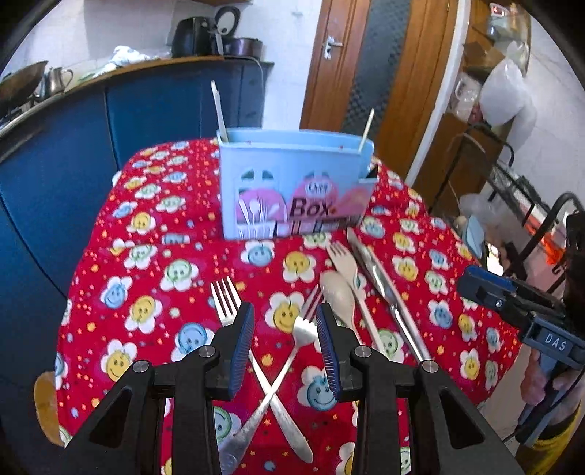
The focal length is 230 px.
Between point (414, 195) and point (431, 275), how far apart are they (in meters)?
0.224

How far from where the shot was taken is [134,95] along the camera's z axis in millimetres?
443

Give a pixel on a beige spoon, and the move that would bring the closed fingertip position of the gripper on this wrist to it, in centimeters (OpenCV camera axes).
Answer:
(338, 292), offset (4.9, 0.5, 7.7)

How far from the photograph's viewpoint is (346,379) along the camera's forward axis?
0.066 metres

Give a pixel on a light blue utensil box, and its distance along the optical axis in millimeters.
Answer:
(296, 183), 220 millimeters

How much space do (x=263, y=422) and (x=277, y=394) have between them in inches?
1.02

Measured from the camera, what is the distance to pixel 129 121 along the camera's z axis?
1.584ft

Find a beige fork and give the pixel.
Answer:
[346, 263]

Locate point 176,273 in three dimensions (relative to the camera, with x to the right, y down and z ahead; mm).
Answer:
(-112, 23, 207)

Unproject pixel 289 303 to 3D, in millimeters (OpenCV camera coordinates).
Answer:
(2, 49, 203)

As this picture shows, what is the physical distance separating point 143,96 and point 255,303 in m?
0.742

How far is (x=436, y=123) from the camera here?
107.6 cm

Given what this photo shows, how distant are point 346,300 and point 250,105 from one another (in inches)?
56.75

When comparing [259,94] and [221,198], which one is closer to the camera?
[221,198]

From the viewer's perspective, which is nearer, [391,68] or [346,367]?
[346,367]

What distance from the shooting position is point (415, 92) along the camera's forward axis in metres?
1.032

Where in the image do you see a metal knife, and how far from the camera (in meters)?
[388, 292], 0.216 meters

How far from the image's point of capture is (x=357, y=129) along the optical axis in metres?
1.360

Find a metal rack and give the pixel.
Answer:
(512, 190)

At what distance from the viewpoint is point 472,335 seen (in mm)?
189

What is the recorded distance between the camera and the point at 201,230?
273mm

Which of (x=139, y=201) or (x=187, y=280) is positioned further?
(x=139, y=201)
